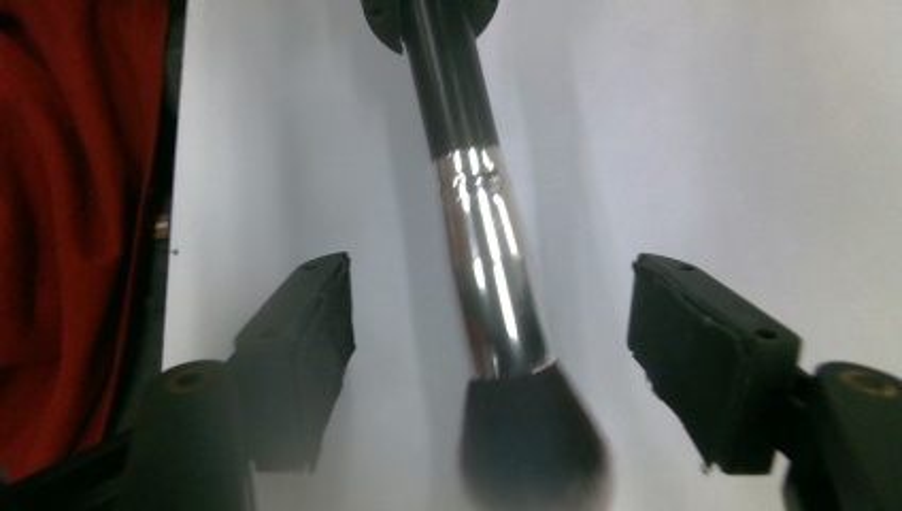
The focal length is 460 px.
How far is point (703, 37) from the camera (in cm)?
16.6
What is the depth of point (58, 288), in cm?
20.5
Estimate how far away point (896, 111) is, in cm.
16.0
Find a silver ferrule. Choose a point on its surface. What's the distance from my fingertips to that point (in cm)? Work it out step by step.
Where the fingertips would meet: at (486, 281), depth ≈ 11.2 cm
Silver ferrule: at (509, 350), depth ≈ 8.7 cm
Ahead = object depth - fingertip depth = 8.7 - 11.2 = -2.5 cm
Right of the fingertips ≈ 0.2 cm
Down from the fingertips ≈ 1.1 cm
Total distance = sqrt(ahead^2 + right^2 + down^2) = sqrt((-2.5)^2 + 0.2^2 + 1.1^2) = 2.7 cm
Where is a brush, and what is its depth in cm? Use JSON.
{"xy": [530, 443], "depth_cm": 8.3}
